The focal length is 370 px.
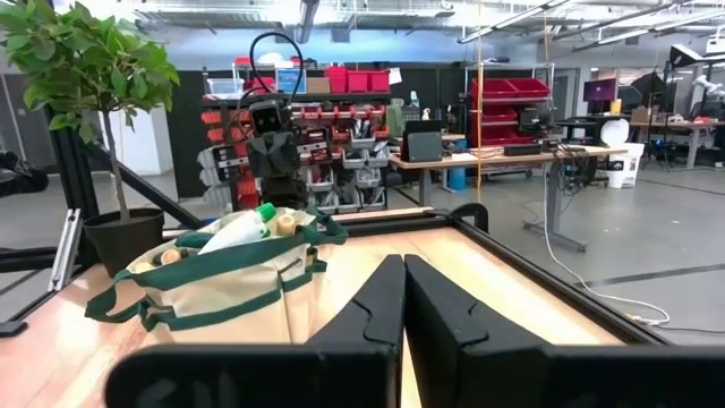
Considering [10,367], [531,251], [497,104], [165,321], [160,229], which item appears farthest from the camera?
[497,104]

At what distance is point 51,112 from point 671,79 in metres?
6.460

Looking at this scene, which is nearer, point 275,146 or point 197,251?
point 197,251

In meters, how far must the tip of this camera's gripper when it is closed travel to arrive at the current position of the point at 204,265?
0.240

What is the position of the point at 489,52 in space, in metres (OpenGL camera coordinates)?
(1.728, 2.126, -5.036)

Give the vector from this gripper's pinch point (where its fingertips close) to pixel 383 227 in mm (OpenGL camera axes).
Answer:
(30, -27, -688)

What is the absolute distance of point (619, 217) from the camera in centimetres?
342.4

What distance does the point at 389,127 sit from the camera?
7.607 ft

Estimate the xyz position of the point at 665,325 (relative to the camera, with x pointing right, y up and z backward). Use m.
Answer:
(1.477, -0.587, -1.780)

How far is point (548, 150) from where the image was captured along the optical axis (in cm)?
262.3

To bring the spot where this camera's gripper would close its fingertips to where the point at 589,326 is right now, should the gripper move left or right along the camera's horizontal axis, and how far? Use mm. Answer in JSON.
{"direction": "right", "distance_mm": 252}

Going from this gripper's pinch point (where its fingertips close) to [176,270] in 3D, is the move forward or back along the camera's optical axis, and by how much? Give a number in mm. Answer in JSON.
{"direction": "forward", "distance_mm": 187}

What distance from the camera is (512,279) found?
0.554 metres

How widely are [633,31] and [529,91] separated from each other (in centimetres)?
201.8

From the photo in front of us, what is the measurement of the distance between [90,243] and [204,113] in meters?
2.112

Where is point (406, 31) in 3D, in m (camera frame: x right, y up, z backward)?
(0.570, 2.427, -5.050)

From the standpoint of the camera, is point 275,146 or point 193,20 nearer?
point 275,146

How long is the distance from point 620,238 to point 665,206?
126.9cm

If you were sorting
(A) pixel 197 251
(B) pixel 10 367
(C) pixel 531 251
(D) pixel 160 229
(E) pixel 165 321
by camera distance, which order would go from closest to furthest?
(E) pixel 165 321 < (A) pixel 197 251 < (B) pixel 10 367 < (D) pixel 160 229 < (C) pixel 531 251

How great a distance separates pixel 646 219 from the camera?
335.3 centimetres

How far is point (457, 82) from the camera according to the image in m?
4.460

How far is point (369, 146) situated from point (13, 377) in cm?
193.4

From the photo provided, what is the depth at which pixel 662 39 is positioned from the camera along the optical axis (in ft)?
16.753

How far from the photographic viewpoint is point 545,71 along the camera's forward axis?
4.877m

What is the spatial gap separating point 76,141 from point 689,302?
2723mm

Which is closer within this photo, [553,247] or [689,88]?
[553,247]

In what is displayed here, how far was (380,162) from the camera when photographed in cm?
222.9
